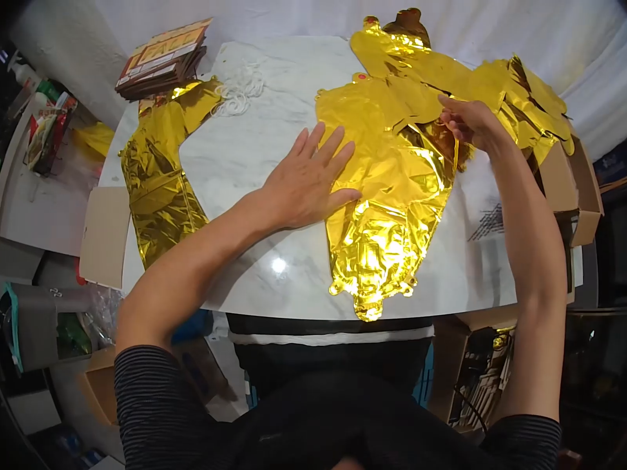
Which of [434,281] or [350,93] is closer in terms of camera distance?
[434,281]

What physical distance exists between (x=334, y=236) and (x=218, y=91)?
358 millimetres

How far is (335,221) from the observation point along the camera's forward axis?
0.348 m

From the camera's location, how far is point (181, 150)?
1.221 ft

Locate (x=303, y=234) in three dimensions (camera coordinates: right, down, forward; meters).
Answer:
(-0.014, 0.000, 0.345)

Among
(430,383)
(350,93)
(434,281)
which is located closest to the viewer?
(434,281)

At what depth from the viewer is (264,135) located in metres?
0.375

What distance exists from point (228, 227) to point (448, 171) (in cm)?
35.2

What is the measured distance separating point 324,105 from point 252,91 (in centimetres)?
14.4

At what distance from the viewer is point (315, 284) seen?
1.080 feet

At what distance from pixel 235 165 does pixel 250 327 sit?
0.317 m

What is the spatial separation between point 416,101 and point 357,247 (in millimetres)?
303

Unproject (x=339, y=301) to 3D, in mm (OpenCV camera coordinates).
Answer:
(36, 93, 325)

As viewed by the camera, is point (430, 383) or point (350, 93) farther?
point (430, 383)

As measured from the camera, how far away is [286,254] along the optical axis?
34.0 cm

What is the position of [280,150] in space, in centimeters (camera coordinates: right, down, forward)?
(-5.4, -13.5, 36.8)

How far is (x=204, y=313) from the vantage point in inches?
32.24

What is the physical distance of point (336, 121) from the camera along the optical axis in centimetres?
37.9

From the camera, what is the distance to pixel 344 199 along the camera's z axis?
1.105 feet

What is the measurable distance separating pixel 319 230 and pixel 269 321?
235 millimetres

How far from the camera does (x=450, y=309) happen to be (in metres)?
0.323

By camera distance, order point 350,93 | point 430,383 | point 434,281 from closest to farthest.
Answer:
point 434,281 → point 350,93 → point 430,383
